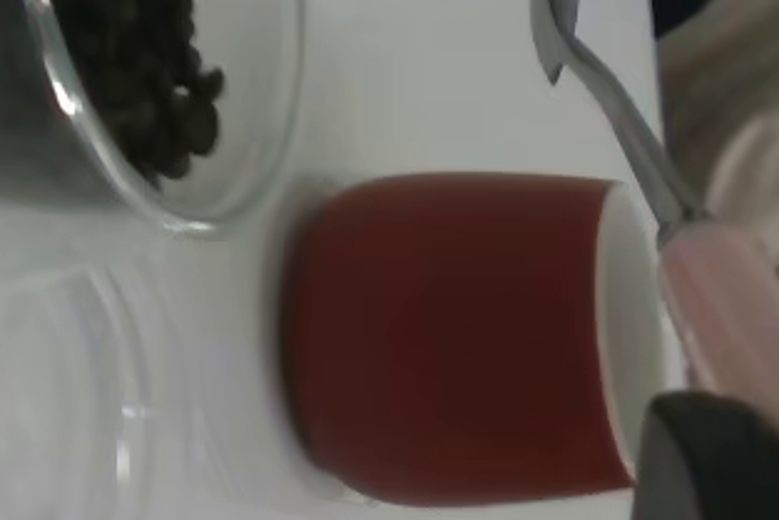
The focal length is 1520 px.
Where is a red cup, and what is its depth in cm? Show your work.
Location: (479, 354)
Edges: (480, 175), (480, 503)
Size in pixels = 503 - 175 = 328 px
True size ≈ 8.7 cm
Distance from the camera = focal length * true size / size in pixels = 1520 * 8.7 / 328 = 40.3 cm
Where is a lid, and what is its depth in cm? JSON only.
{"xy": [18, 439], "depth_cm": 30.7}
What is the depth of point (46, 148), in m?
0.207
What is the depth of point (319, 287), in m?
0.413
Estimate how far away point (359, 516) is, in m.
0.459
